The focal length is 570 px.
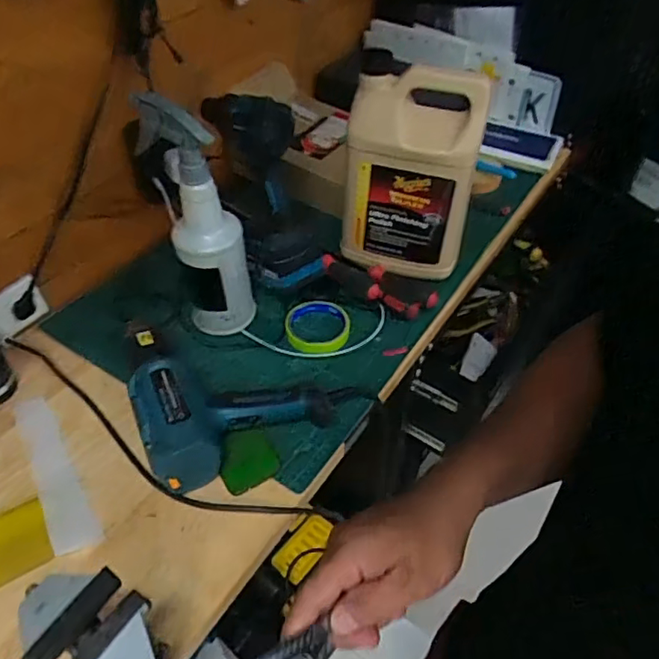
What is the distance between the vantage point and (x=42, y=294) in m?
0.822

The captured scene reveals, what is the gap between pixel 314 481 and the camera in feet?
2.056

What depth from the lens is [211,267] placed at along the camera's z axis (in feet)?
2.211

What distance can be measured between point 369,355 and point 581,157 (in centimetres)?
73.8

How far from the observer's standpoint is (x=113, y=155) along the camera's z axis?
0.840 meters

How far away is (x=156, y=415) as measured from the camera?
1.942 ft

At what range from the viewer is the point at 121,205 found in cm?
86.2

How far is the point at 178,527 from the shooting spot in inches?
23.27

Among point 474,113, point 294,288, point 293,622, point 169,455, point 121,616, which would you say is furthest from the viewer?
point 294,288

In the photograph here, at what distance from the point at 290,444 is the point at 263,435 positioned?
0.033 metres

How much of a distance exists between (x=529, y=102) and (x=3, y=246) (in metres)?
0.939

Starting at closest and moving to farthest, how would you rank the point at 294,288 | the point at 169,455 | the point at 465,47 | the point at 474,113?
the point at 169,455 → the point at 474,113 → the point at 294,288 → the point at 465,47

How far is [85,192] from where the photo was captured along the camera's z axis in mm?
803

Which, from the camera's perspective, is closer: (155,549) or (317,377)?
(155,549)

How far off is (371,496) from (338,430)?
34.8 cm

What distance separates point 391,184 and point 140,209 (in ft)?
1.313

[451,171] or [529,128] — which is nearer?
[451,171]

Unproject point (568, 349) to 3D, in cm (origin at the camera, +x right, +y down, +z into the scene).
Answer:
(19.1, 1.6, 45.3)

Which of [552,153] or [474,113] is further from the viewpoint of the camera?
[552,153]

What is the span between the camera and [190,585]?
1.811 feet

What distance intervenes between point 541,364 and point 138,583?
16.83 inches

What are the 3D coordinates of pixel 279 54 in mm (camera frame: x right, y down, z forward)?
(-97, -538, 1116)

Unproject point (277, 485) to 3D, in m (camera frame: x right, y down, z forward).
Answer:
(-0.056, 0.169, 0.617)
